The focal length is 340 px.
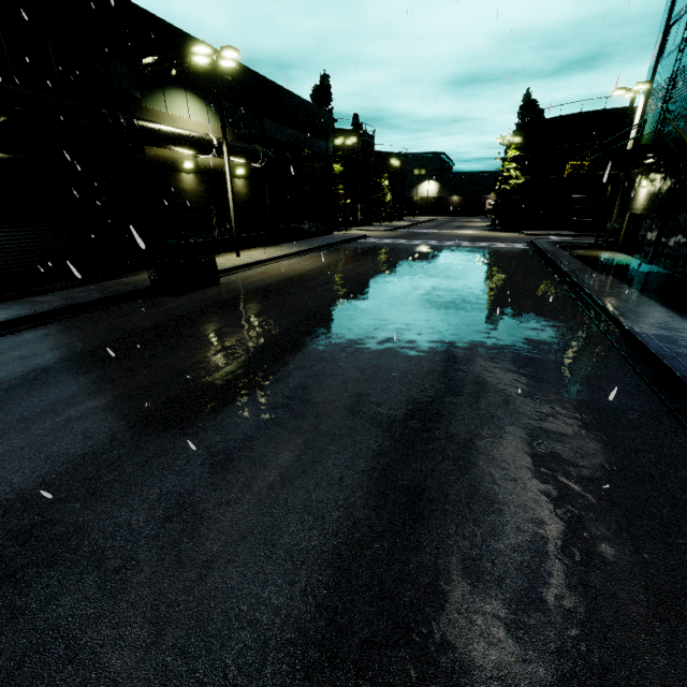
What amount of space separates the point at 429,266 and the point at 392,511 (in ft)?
55.1

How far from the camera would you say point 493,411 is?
566 cm

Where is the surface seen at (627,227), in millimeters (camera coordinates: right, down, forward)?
(18171, -7454, 21984)

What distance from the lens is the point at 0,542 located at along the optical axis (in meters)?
3.47

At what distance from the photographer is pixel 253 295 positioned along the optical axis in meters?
12.9

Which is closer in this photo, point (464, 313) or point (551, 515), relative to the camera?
point (551, 515)

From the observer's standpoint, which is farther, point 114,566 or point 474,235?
point 474,235

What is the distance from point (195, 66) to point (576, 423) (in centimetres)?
2366

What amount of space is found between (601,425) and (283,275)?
553 inches

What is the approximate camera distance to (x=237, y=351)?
8.00 meters

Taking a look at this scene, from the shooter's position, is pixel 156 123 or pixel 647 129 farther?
pixel 647 129

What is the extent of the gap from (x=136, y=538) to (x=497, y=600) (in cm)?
349

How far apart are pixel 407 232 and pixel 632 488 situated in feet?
136

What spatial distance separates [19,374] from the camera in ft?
22.8

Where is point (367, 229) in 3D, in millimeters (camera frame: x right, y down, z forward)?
(3092, -14633, 43969)

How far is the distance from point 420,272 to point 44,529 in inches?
647

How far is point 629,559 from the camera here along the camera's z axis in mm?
3295

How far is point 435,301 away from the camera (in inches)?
479

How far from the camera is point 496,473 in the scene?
4.35 meters

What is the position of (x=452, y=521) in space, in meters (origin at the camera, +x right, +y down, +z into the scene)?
(1.17, 1.91, 3.70)

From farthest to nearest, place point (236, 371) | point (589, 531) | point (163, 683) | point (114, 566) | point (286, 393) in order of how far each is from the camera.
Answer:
point (236, 371) → point (286, 393) → point (589, 531) → point (114, 566) → point (163, 683)

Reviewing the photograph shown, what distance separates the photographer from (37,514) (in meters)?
3.79

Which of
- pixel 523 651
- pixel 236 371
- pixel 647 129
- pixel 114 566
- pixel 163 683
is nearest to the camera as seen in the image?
pixel 163 683
